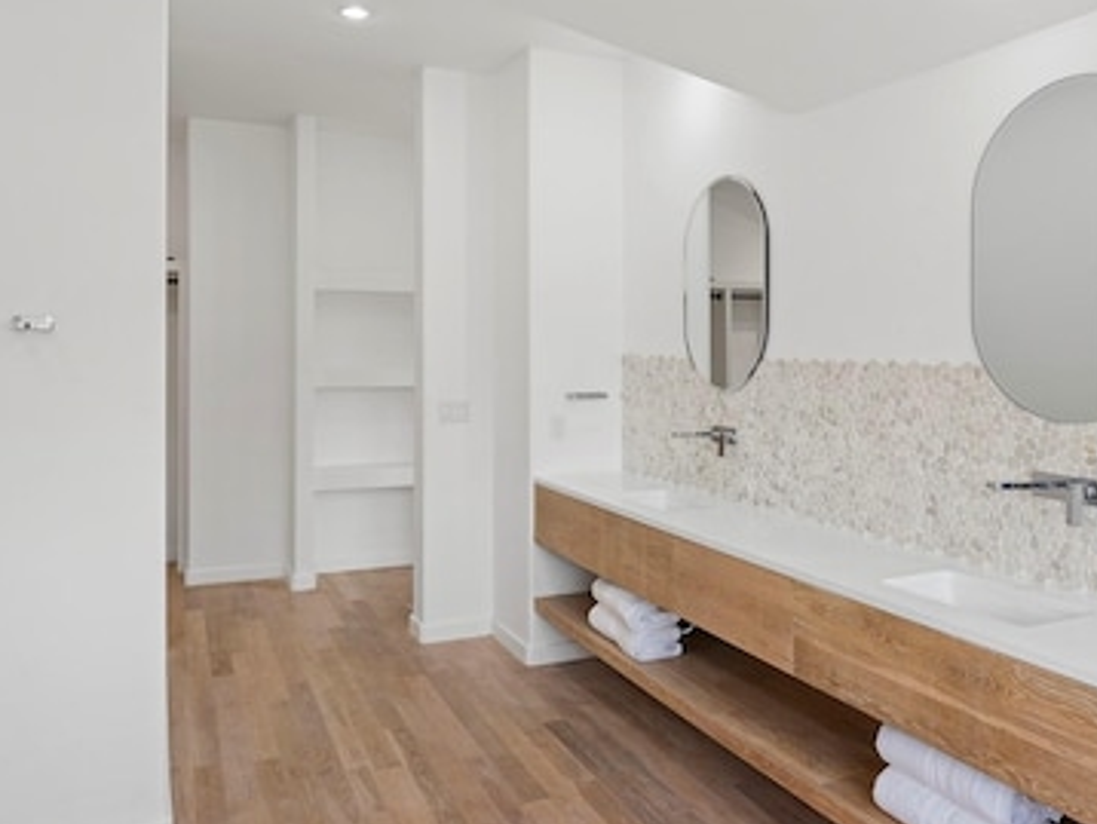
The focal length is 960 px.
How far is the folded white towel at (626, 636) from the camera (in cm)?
360.2
